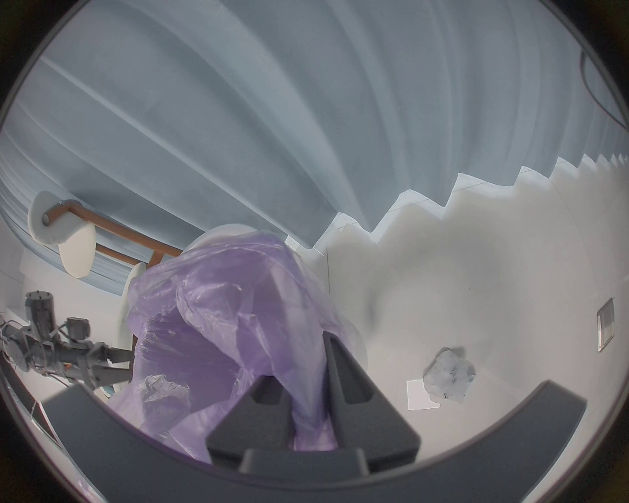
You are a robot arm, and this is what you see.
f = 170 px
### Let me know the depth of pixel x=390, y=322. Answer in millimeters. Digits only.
371

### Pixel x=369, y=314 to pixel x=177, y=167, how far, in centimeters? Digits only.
58.9

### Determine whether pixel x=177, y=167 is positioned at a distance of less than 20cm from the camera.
no

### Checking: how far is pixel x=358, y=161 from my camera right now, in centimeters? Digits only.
28.3

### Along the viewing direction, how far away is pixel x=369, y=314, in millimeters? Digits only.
407

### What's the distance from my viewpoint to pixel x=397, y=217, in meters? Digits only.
0.460

